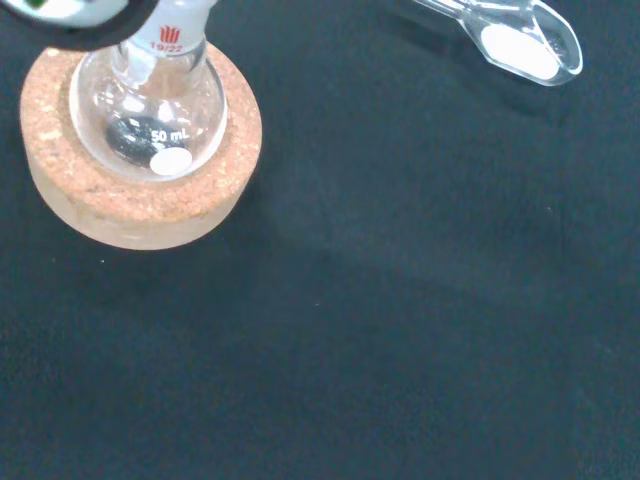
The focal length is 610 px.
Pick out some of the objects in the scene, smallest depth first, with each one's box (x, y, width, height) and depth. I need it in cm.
clear glass flask: [70, 0, 157, 182], 18.7 cm
cork ring stand: [20, 44, 242, 206], 19.1 cm
clear glass scoop: [414, 0, 169, 86], 31.4 cm

